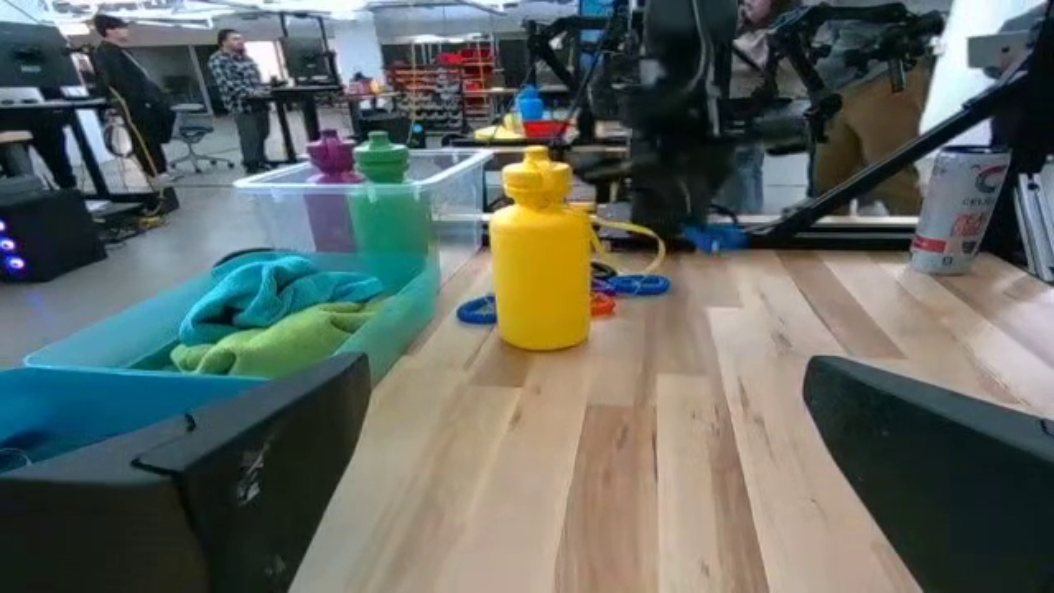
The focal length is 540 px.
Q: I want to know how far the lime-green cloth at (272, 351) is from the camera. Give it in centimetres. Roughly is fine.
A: approx. 40 centimetres
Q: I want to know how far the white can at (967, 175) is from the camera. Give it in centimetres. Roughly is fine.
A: approx. 60 centimetres
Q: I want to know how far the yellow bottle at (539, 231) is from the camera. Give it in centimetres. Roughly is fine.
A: approx. 45 centimetres
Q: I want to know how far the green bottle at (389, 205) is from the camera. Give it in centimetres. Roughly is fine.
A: approx. 57 centimetres
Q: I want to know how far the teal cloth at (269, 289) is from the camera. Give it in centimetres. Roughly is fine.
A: approx. 45 centimetres
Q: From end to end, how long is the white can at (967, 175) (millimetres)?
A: approx. 147 millimetres
